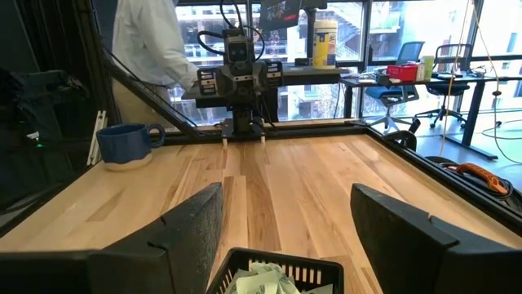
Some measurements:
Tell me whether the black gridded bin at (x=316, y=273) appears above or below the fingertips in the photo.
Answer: Below.
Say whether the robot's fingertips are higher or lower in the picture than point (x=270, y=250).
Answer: Higher.
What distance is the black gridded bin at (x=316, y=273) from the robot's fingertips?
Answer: 18.0 cm.
